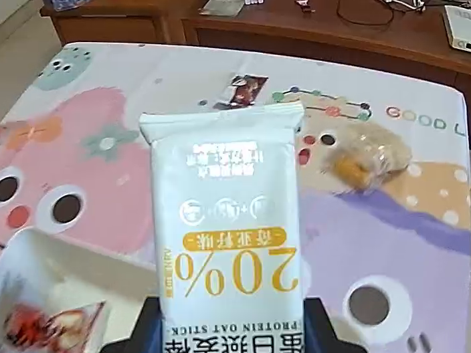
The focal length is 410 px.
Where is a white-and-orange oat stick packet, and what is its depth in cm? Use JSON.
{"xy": [225, 172], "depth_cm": 11.4}
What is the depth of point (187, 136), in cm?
11.7
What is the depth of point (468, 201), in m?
0.400
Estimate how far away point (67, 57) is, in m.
0.639
